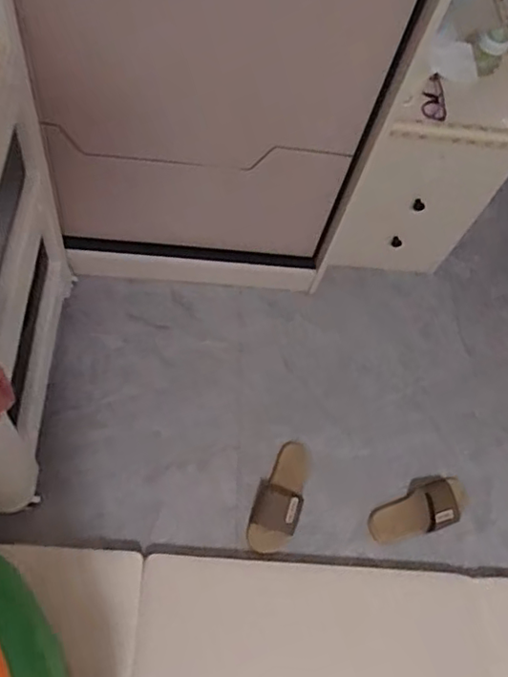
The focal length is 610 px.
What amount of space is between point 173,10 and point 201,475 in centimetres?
92.5

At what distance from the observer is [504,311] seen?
1.632 m

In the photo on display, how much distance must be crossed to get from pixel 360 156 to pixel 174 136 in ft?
1.213

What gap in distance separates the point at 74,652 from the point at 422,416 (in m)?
0.884

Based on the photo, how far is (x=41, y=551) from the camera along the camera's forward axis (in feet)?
3.941

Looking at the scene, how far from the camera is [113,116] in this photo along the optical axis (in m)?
1.151

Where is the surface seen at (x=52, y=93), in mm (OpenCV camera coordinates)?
(-372, -454, 1106)

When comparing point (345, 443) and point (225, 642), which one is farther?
point (345, 443)

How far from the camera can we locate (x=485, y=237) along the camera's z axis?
1.703 meters

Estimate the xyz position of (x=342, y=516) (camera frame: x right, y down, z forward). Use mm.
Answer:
(188, 377, 1334)

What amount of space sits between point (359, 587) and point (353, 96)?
3.131 ft

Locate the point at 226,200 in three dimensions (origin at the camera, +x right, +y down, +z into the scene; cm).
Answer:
(-5.9, -29.8, 131.4)

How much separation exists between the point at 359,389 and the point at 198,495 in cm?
44.7

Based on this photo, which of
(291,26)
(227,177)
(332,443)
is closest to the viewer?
(291,26)

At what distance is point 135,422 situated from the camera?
138.8 cm

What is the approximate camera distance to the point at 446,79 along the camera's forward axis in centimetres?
123.1

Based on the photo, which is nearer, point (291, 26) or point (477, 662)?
point (291, 26)

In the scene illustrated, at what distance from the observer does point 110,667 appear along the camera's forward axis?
1.119 metres

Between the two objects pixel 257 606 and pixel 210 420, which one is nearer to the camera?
pixel 257 606

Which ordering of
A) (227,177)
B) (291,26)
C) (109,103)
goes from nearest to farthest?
(291,26)
(109,103)
(227,177)

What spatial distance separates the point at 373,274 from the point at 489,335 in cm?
34.1

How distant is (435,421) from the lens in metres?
1.474

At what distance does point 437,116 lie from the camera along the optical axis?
1163 millimetres
